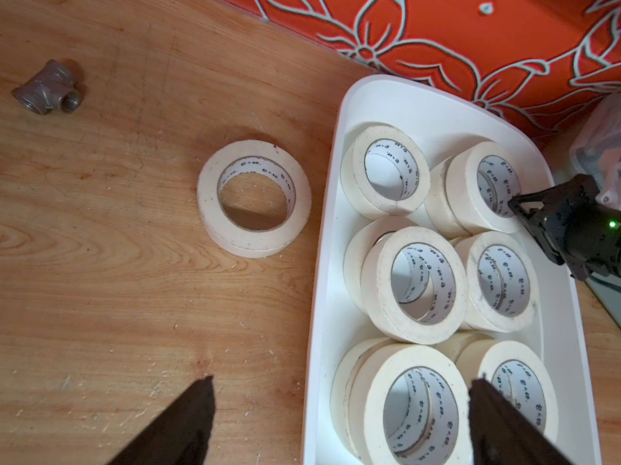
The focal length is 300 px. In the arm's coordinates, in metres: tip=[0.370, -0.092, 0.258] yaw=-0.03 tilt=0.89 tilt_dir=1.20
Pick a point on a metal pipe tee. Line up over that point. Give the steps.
Metal pipe tee: at (48, 92)
Where the gripper would land: (247, 358)
Error right in the picture ~ -0.205 m
Error up in the picture ~ 0.220 m
Picture right, in the arm's axes = (cos(yaw), sin(yaw)) = (cos(-0.03), sin(-0.03)) = (1.000, -0.030)
Picture up, in the arm's axes = (-sin(yaw), cos(yaw)) = (0.030, 1.000)
Move = error right * picture right + error up * picture up = -0.205 * (1.000, -0.030) + 0.220 * (0.030, 1.000) = (-0.198, 0.226) m
Target = tip + move = (0.370, -0.092) + (-0.198, 0.226) = (0.172, 0.134) m
Distance to move = sqrt((-0.198)**2 + 0.226**2) = 0.300 m
Lined up already (within 0.02 m)? 0.300 >= 0.02, so no
